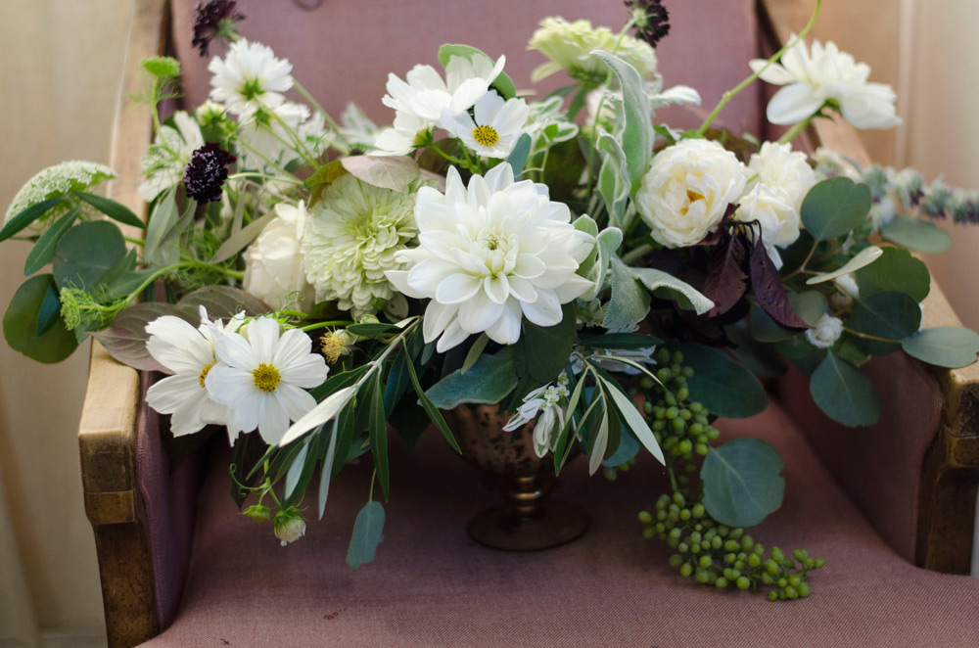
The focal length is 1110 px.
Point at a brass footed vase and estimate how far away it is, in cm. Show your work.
Position in the image: (516, 484)
Endpoints: (467, 403), (551, 546)
Size in the image = sqrt((551 - 467)^2 + (546 - 403)^2) = 166 px
Physical size: about 11.4 cm
Distance from the camera = focal length * physical size / size in the image = 1110 * 11.4 / 166 = 76.2 cm
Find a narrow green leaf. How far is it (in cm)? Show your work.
Position in the image: (379, 437)
Endpoints: (375, 373), (385, 499)
Size in the image = sqrt((385 - 375)^2 + (499 - 373)^2) = 126 px
Physical size: about 7.2 cm
Distance from the camera = focal length * physical size / size in the image = 1110 * 7.2 / 126 = 63.4 cm
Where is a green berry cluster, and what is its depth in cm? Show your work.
Position in the image: (686, 507)
Endpoints: (645, 376), (769, 599)
Size in the image = sqrt((769 - 645)^2 + (599 - 376)^2) = 255 px
Physical size: about 16.1 cm
Distance from the camera = focal length * physical size / size in the image = 1110 * 16.1 / 255 = 70.1 cm
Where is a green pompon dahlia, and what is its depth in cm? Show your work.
Position in the image: (358, 245)
Endpoints: (353, 314), (363, 182)
Size in the image = sqrt((363 - 353)^2 + (314 - 182)^2) = 132 px
Physical size: about 7.9 cm
Distance from the camera = focal length * physical size / size in the image = 1110 * 7.9 / 132 = 66.4 cm
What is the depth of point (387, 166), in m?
0.65
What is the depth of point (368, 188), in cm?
66.7
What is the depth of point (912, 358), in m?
0.72
